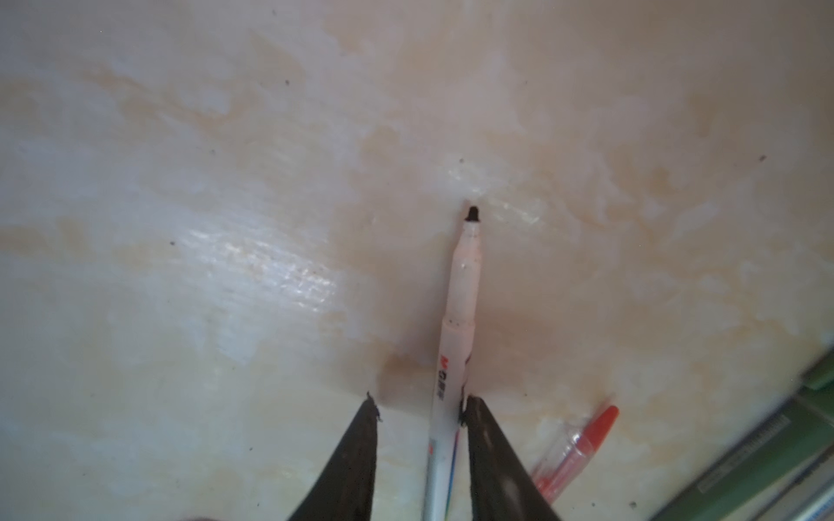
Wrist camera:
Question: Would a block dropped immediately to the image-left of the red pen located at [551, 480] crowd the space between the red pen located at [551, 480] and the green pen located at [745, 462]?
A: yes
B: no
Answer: B

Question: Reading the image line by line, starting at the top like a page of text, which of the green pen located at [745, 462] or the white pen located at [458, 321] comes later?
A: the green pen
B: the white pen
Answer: A

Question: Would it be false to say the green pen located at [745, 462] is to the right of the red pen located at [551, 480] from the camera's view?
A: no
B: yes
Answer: A

